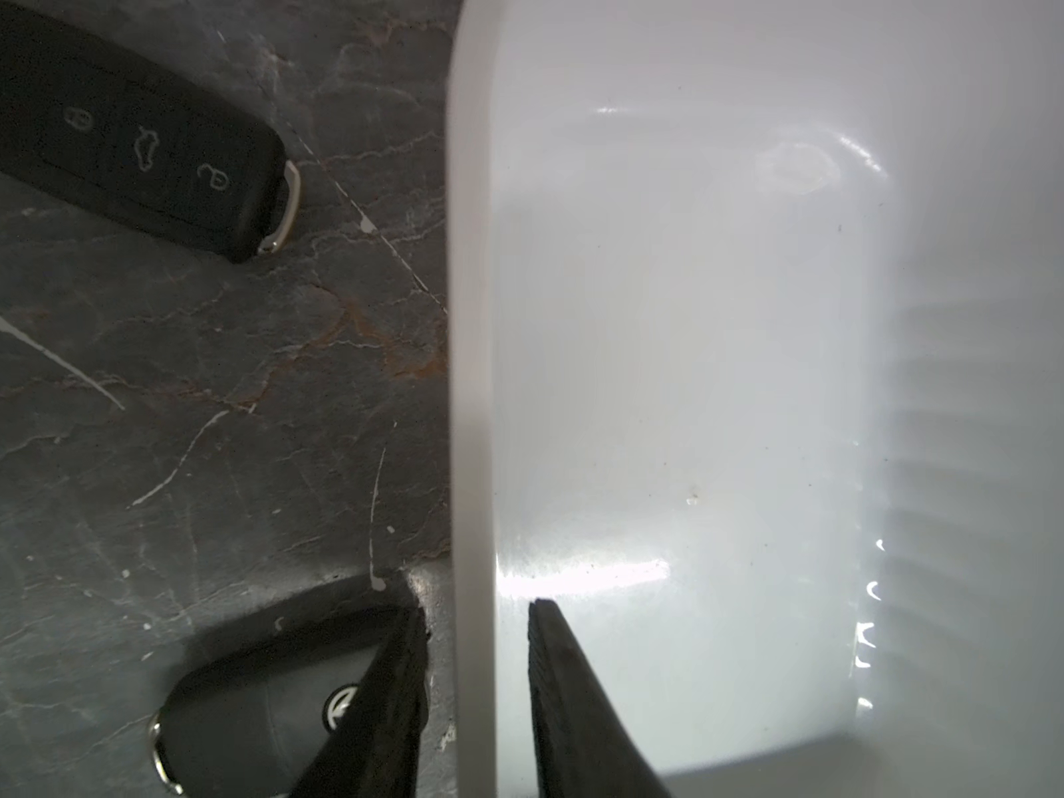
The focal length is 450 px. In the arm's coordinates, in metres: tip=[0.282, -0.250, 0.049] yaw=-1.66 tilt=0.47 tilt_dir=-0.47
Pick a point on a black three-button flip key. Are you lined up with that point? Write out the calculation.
Black three-button flip key: pixel (60, 106)
Spot straight below the gripper: (477, 634)
Gap right in the picture ~ -0.087 m
Gap up in the picture ~ 0.105 m
Picture right, in the arm's axes = (cos(yaw), sin(yaw)) = (cos(-1.66), sin(-1.66)) = (-0.089, -0.996)
Picture up, in the arm's axes = (-sin(yaw), cos(yaw)) = (0.996, -0.089)
Move = gap right * picture right + gap up * picture up = -0.087 * (-0.089, -0.996) + 0.105 * (0.996, -0.089) = (0.112, 0.077) m
New position = tip + move = (0.282, -0.250) + (0.112, 0.077) = (0.394, -0.173) m
Distance to move = sqrt(0.112**2 + 0.077**2) = 0.136 m
Lined up (within 0.02 m)? 0.136 >= 0.02, so no
